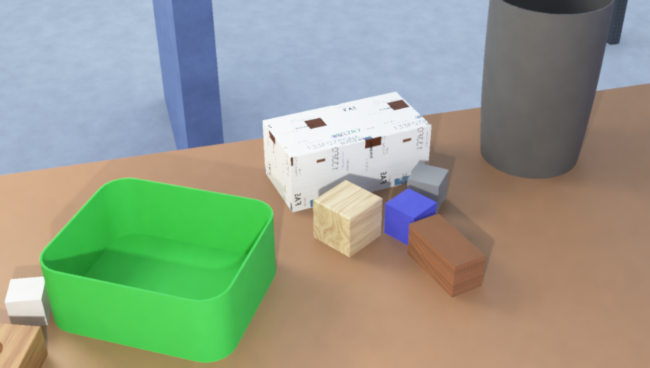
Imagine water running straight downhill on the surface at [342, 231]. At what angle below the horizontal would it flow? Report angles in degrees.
90

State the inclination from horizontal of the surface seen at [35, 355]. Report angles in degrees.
90

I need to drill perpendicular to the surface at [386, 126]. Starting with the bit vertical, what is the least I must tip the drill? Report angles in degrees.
0

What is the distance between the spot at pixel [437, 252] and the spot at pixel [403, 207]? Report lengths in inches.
3

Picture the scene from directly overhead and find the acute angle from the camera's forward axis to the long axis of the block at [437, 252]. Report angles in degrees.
29

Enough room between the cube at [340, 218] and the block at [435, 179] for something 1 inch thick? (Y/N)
Y.

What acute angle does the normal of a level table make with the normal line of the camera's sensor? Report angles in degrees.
56

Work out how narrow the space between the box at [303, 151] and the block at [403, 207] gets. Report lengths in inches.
2

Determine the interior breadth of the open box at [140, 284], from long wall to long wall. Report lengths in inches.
5

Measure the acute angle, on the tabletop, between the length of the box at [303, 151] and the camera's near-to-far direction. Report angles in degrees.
67

